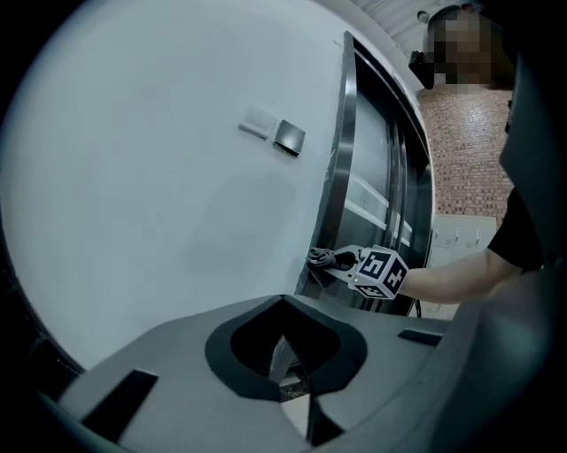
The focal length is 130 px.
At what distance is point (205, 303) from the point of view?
289mm

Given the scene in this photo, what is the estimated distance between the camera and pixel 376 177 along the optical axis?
82.0cm

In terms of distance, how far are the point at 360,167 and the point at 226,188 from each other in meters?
0.81

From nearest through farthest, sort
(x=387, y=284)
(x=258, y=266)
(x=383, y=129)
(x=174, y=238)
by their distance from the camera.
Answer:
(x=387, y=284) < (x=174, y=238) < (x=258, y=266) < (x=383, y=129)

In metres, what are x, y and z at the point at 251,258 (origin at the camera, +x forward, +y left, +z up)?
(0.335, 0.081, -0.095)

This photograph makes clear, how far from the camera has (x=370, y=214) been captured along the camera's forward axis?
80.4 centimetres

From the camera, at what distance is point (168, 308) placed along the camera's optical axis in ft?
0.81

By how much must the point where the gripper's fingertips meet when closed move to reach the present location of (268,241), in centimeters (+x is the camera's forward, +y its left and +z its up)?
(24.2, 4.4, 0.1)

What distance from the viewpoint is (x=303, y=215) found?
389 mm

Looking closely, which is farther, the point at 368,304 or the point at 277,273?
the point at 368,304

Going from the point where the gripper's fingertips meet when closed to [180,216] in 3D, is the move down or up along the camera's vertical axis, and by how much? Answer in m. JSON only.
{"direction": "up", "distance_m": 0.067}

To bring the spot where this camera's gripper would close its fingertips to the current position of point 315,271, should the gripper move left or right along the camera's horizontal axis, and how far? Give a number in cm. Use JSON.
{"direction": "right", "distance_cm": 8.4}

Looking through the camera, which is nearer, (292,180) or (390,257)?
(390,257)

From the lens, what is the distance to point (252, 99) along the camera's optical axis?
31.3 centimetres

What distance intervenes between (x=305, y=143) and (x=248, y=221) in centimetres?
29.9

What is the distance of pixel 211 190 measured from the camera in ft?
0.96

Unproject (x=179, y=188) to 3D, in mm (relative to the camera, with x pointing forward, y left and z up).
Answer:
(261, 239, 80)

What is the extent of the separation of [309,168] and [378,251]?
11.76 inches

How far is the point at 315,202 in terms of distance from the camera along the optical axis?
1.322 feet

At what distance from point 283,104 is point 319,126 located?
0.469 ft

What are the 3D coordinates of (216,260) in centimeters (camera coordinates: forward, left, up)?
(30.1, 16.1, -9.4)

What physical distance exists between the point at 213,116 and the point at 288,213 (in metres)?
0.34

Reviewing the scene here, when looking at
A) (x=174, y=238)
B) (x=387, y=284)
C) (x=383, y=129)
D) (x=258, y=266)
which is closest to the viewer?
(x=387, y=284)

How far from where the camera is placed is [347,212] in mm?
716

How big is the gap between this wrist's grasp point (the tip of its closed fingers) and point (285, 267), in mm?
274

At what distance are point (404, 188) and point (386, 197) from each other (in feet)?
0.95
